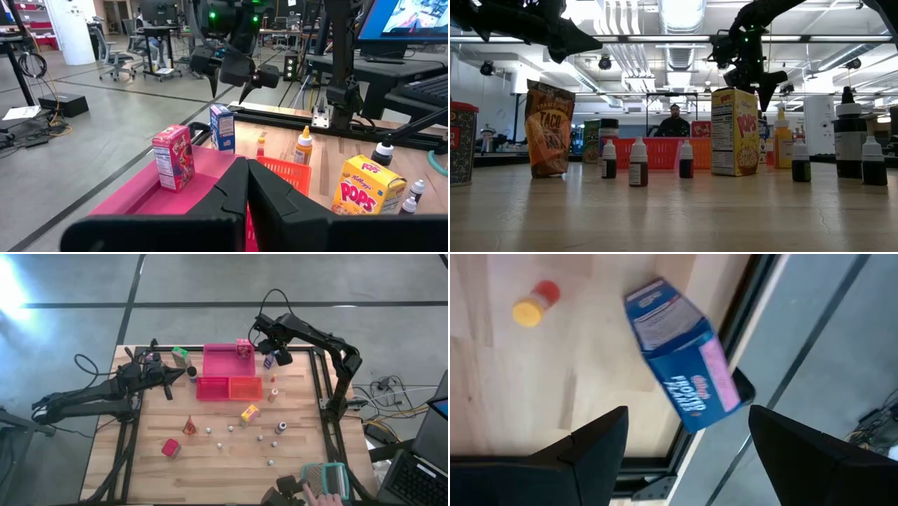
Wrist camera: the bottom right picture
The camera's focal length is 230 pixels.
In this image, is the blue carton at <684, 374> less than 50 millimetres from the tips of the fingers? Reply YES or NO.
YES
